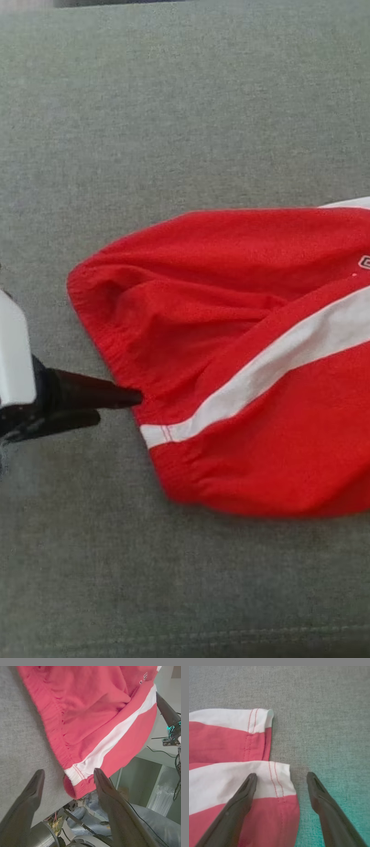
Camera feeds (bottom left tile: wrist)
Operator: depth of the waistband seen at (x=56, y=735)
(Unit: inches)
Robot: around 4.5 inches
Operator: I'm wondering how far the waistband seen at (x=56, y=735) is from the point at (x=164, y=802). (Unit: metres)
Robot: around 1.086 metres
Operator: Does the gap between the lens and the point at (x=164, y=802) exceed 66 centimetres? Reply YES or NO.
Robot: YES
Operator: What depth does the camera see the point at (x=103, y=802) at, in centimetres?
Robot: around 8.1 centimetres
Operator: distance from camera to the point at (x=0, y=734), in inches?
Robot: around 3.3 inches
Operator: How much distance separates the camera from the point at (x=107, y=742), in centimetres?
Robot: around 15.5 centimetres
